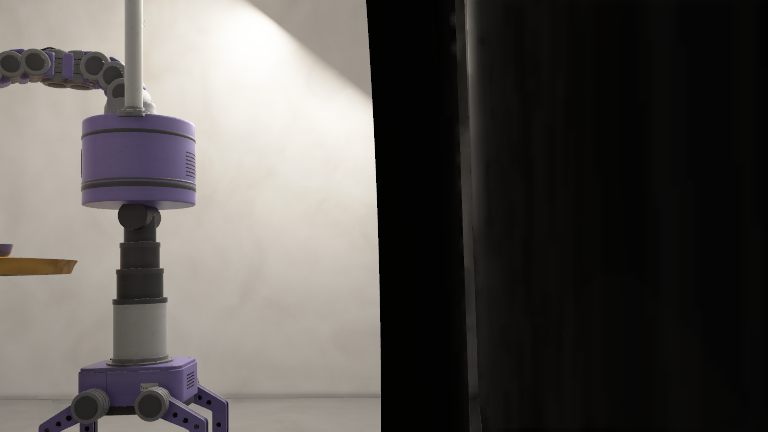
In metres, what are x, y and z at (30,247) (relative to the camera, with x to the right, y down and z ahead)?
(-2.001, 0.178, 3.961)

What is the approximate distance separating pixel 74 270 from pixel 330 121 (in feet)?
5.456

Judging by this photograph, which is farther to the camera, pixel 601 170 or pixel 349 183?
pixel 349 183

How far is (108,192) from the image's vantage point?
204.8 cm

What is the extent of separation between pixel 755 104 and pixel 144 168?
6.889 feet

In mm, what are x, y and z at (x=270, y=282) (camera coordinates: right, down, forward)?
(-614, 360, 3787)

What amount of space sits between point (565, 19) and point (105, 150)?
6.475 ft

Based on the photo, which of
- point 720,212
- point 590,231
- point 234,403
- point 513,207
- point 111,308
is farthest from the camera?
point 111,308

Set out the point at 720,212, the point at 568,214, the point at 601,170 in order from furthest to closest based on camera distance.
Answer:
the point at 568,214 → the point at 601,170 → the point at 720,212

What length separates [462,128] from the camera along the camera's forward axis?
373.0 centimetres

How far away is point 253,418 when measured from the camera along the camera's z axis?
322.8 centimetres

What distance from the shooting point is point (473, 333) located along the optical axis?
3643mm

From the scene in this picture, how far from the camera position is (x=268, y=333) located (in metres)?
3.767

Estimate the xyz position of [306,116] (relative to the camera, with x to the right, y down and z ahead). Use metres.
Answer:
(-0.425, -0.545, 3.833)

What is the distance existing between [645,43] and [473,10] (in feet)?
5.929

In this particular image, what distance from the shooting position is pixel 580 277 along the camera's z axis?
29.1 centimetres

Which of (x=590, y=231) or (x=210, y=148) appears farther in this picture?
(x=210, y=148)

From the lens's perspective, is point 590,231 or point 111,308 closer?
point 590,231

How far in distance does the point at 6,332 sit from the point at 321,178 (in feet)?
6.520

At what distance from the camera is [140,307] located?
2113 millimetres

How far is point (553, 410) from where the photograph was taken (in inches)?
15.77

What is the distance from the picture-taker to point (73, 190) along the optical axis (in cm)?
395.7

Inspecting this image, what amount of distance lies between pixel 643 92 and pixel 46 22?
4.502 m
